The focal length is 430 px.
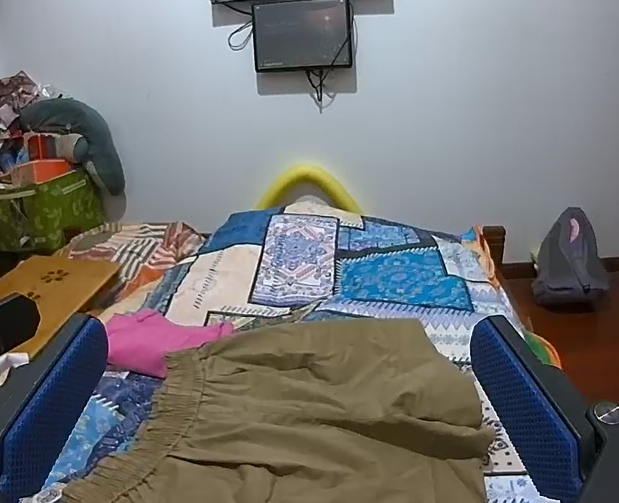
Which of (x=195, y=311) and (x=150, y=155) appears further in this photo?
(x=150, y=155)

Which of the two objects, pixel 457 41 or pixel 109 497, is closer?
pixel 109 497

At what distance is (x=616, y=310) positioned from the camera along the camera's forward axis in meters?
1.558

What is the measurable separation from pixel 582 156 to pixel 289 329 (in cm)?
172.6

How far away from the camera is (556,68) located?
1.535m

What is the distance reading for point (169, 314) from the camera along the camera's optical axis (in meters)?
0.844

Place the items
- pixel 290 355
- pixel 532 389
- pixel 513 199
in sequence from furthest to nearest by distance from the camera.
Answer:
1. pixel 513 199
2. pixel 290 355
3. pixel 532 389

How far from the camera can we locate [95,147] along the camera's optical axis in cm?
177.3

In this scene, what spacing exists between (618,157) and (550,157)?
0.397 metres

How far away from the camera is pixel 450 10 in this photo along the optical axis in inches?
59.36

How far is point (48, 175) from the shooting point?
1602 millimetres

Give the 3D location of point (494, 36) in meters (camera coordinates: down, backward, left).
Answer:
(-0.863, -1.524, -0.786)

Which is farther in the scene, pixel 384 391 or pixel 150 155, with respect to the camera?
pixel 150 155

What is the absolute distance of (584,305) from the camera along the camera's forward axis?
1633mm

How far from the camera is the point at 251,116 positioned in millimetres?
1784

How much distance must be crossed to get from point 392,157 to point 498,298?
114.4 cm

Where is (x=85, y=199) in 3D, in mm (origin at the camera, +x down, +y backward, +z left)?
(-223, -1819, 1039)

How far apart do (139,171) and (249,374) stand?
1647 millimetres

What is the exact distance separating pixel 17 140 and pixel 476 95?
2086mm

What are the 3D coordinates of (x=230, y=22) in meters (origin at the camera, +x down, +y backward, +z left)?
(-0.960, -1.633, 0.328)

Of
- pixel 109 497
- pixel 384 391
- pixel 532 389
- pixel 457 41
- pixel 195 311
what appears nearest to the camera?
pixel 532 389

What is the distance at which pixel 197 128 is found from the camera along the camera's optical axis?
5.987 feet

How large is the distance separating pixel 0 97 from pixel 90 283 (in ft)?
4.878
